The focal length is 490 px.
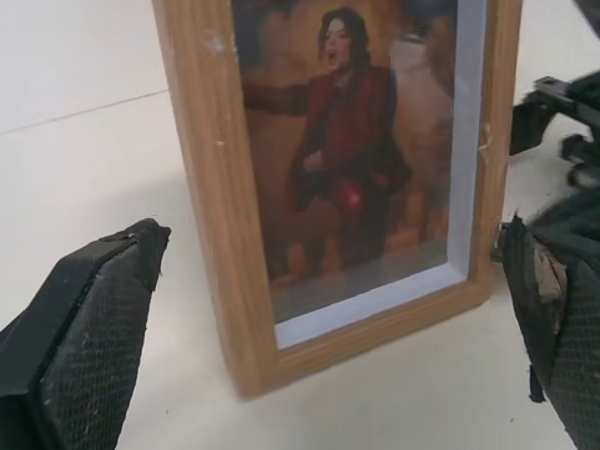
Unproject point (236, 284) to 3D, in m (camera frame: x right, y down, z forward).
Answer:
(-0.020, 0.019, 0.155)

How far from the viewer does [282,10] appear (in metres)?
0.134

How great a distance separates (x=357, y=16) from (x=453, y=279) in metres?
0.114

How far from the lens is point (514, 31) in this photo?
0.527 feet

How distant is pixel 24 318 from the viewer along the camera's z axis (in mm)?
66

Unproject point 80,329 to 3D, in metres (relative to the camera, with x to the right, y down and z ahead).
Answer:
(-0.030, 0.014, 0.066)

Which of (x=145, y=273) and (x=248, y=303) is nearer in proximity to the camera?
(x=145, y=273)

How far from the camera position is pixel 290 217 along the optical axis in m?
0.164

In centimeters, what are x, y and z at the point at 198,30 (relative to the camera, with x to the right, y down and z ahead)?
(-2.5, -4.8, 11.9)

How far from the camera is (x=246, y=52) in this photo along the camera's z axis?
0.135m

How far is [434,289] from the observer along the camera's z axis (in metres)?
0.201

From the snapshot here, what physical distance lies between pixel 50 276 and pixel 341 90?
0.107 metres

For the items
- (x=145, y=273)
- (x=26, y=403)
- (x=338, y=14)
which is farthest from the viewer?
(x=338, y=14)

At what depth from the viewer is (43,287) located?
71 mm

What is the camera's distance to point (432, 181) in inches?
7.24

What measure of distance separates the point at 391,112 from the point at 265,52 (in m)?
0.050

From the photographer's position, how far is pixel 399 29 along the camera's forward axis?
153mm

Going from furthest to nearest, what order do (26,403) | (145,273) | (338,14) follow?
1. (338,14)
2. (145,273)
3. (26,403)

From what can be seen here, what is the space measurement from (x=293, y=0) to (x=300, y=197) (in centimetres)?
6.1

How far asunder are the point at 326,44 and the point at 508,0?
6.2 centimetres

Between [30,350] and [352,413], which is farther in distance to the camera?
[352,413]

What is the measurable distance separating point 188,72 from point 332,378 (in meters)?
0.126

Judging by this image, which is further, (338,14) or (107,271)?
(338,14)
